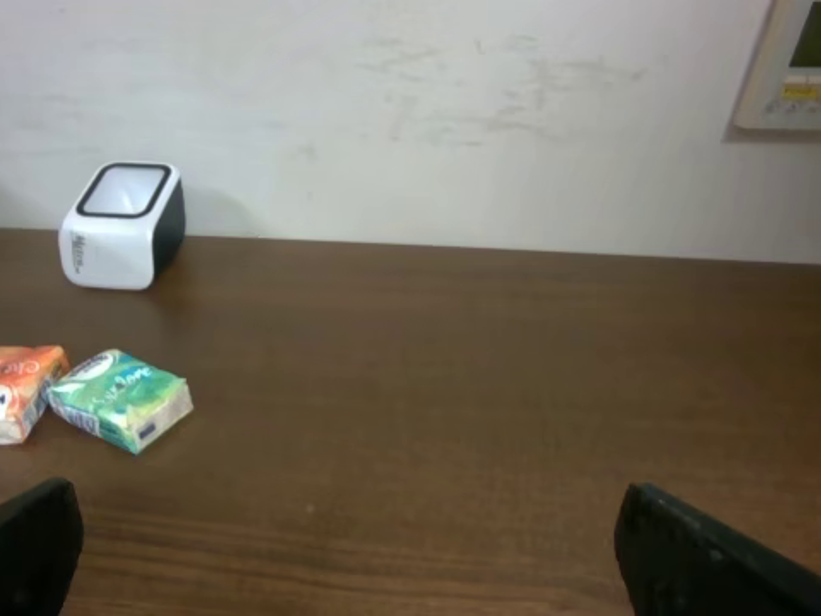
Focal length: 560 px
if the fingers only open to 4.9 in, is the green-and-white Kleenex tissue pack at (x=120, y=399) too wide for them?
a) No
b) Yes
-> a) No
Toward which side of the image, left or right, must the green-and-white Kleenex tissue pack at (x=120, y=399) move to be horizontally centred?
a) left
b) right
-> b) right
